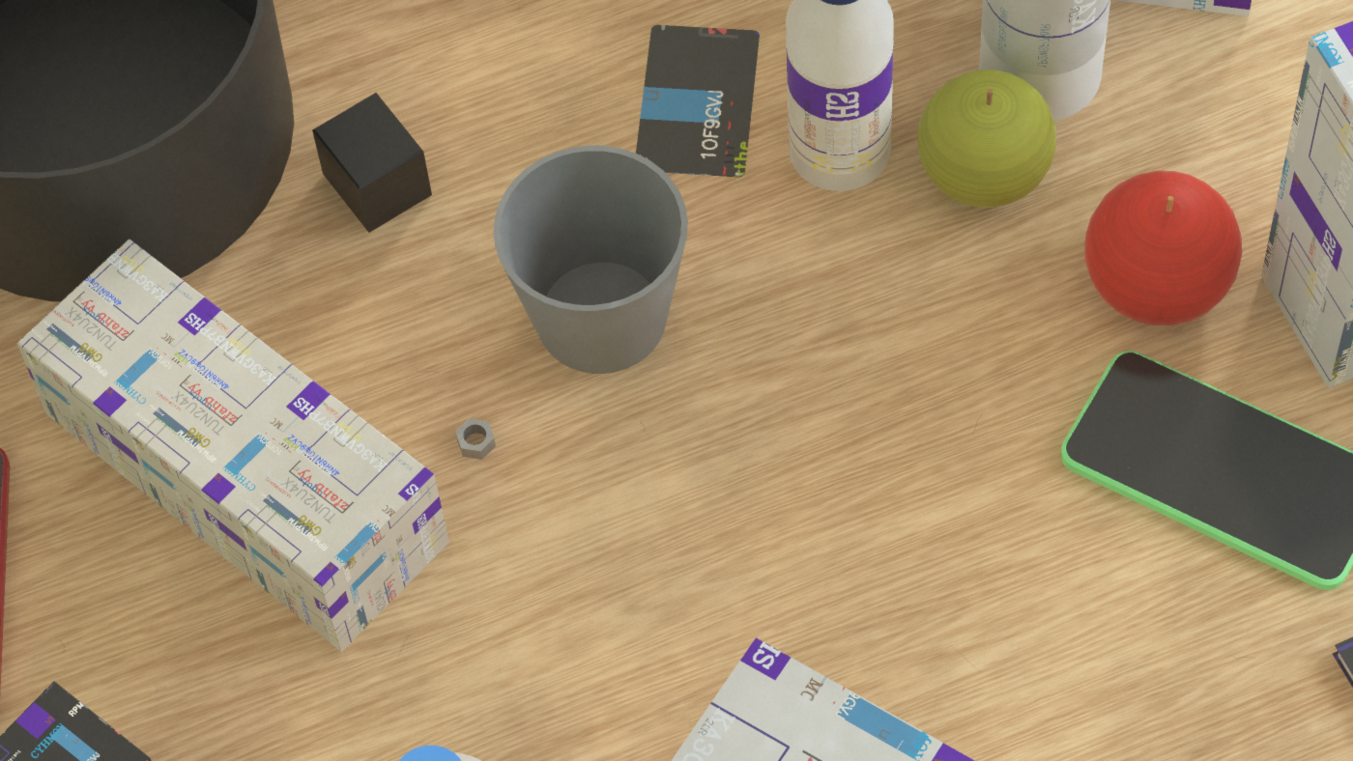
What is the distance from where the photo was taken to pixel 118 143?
169.6cm

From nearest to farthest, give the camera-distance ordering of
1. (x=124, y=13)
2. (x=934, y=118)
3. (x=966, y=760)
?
(x=966, y=760), (x=934, y=118), (x=124, y=13)

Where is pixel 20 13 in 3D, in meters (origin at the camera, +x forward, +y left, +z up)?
(1.737, 0.329, 0.184)

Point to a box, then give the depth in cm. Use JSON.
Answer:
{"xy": [236, 443], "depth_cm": 153.7}

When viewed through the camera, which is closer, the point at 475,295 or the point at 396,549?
the point at 396,549

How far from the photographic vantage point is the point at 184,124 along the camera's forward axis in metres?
1.566

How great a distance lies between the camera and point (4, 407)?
163.0 centimetres

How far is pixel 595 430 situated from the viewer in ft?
5.285

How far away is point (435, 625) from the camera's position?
61.63 inches

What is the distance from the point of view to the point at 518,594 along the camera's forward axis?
1.571m

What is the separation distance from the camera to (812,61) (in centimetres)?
158.0

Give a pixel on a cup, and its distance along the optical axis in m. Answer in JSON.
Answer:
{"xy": [593, 253], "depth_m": 1.645}

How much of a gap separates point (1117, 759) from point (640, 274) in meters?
0.328

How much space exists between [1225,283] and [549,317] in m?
0.310

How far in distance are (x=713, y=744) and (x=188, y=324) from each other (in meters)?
0.303

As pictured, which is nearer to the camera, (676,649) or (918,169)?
(676,649)

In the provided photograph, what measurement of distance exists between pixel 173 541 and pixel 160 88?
0.819ft

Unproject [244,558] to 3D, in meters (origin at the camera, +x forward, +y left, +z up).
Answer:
(1.561, 0.195, -0.080)

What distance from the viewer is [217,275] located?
5.449 ft
